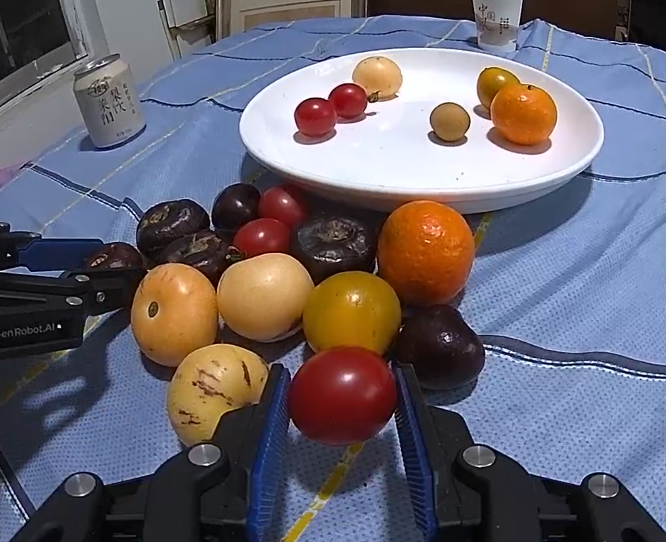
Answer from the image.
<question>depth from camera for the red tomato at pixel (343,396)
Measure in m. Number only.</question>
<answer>0.108</answer>
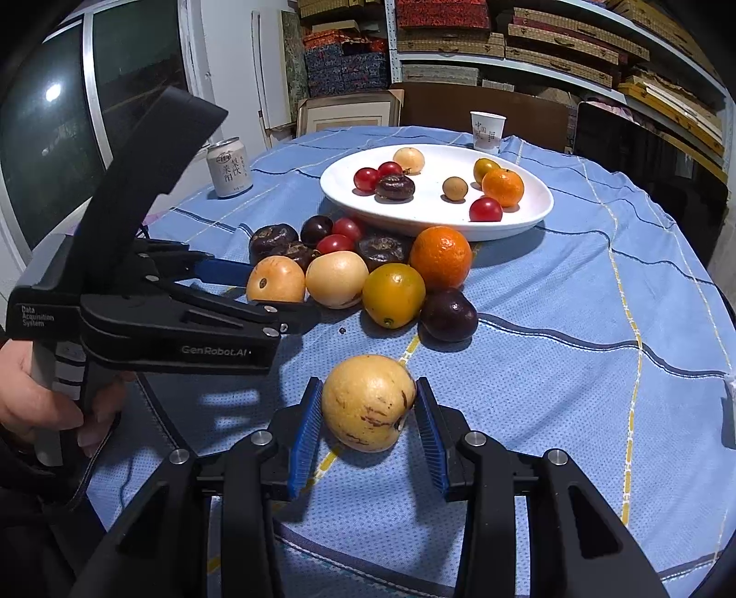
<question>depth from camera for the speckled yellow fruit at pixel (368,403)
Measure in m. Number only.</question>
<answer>0.101</answer>
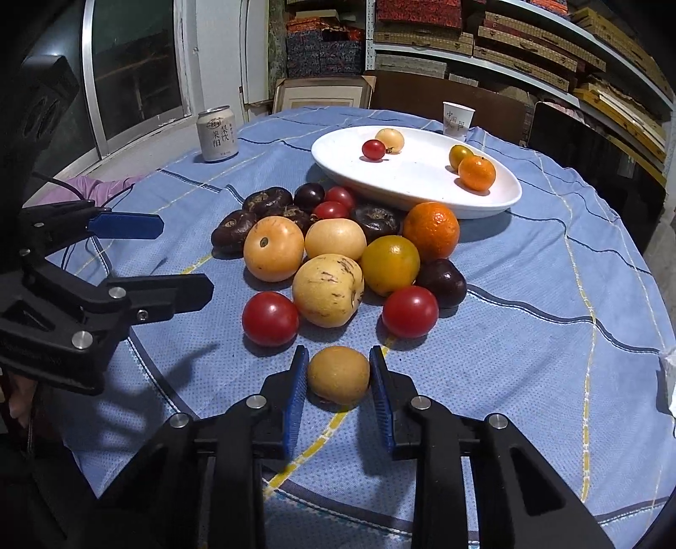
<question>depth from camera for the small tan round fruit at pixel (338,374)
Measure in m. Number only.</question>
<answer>0.107</answer>
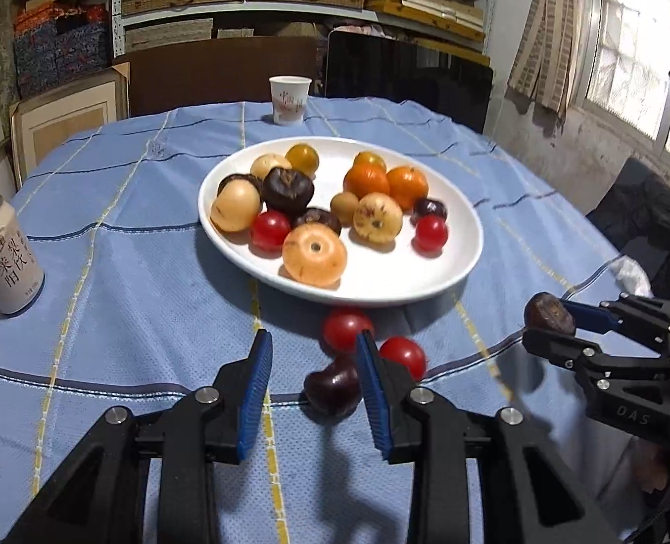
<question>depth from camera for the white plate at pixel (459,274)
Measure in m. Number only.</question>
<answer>0.200</answer>
